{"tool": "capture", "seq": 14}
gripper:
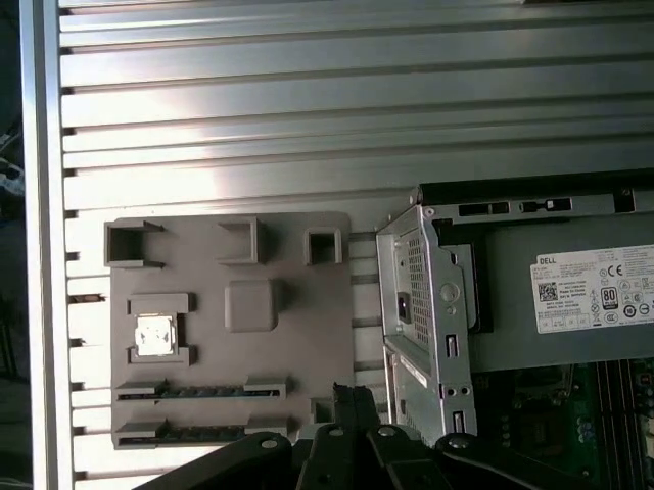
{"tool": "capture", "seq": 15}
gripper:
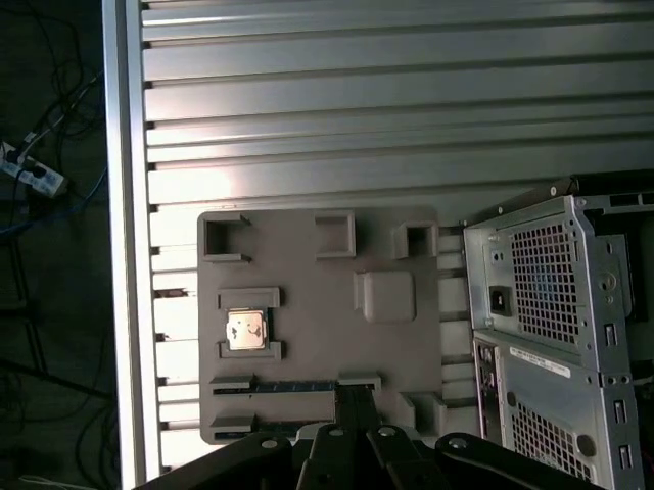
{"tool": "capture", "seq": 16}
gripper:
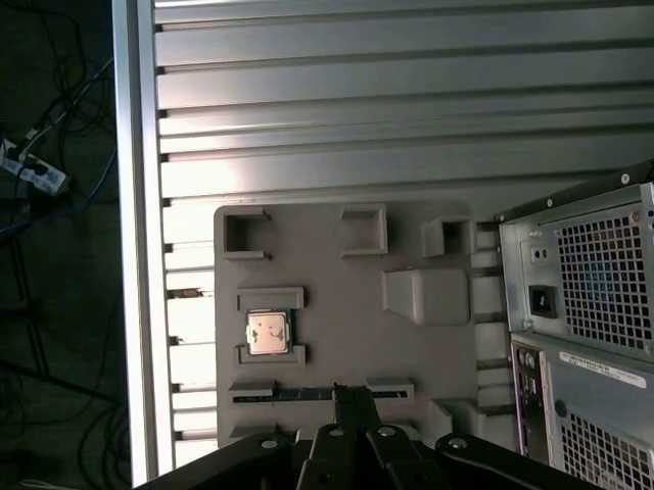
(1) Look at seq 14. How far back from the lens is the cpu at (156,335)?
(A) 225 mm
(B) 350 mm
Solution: (B) 350 mm
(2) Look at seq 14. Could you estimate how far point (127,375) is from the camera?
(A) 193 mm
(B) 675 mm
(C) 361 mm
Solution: (C) 361 mm
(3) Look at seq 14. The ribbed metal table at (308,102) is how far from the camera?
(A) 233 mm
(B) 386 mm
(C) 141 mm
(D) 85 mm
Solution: (B) 386 mm
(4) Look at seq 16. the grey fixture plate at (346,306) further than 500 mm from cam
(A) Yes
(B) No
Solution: (B) No
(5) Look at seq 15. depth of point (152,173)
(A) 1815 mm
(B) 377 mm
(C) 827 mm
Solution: (B) 377 mm
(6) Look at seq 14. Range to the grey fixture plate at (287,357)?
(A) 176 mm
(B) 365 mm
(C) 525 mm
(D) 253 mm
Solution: (B) 365 mm
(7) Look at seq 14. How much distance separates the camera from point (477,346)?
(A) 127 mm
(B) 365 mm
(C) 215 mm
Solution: (C) 215 mm
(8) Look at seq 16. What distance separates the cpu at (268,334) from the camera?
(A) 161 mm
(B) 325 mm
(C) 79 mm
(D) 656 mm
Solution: (B) 325 mm
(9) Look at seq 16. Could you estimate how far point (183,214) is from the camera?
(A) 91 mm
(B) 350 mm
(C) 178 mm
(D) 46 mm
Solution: (B) 350 mm
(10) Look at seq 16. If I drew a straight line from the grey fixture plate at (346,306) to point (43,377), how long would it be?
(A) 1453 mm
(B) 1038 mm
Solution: (B) 1038 mm
